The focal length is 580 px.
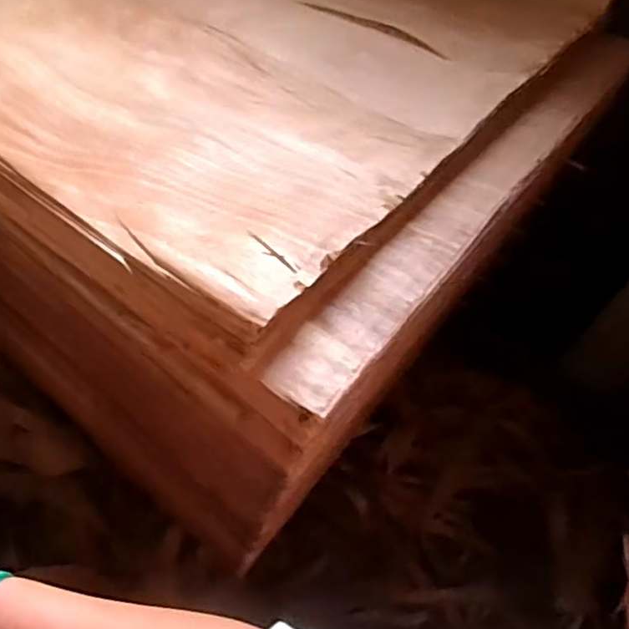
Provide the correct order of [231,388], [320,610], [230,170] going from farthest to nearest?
[320,610], [230,170], [231,388]

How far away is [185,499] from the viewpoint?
1.159m

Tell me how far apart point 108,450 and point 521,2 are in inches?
52.62

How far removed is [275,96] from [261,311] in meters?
0.494

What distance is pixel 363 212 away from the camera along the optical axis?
80.9cm

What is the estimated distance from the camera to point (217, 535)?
115.7 centimetres

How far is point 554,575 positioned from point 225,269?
1.329 metres

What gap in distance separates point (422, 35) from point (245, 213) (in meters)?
0.693

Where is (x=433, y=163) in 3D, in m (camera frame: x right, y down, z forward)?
(0.159, -0.229, 0.917)

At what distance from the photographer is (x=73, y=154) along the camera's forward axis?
79.1cm

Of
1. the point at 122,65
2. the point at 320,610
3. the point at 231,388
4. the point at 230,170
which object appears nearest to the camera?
the point at 231,388

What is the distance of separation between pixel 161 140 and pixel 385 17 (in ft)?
2.206

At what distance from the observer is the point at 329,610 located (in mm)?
1252

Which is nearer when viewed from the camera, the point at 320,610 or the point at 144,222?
the point at 144,222

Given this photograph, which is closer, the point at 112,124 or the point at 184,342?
the point at 184,342

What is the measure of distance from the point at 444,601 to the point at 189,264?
3.410ft

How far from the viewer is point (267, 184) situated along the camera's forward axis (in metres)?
0.824

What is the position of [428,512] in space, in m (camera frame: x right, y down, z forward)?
(0.254, 0.495, 1.624)

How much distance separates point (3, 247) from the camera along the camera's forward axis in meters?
0.946

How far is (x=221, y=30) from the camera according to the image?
113.7 centimetres

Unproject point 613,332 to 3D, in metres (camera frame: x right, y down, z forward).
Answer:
(0.789, 0.035, 1.888)

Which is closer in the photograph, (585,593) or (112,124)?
(112,124)

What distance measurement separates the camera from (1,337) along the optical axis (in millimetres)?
1257
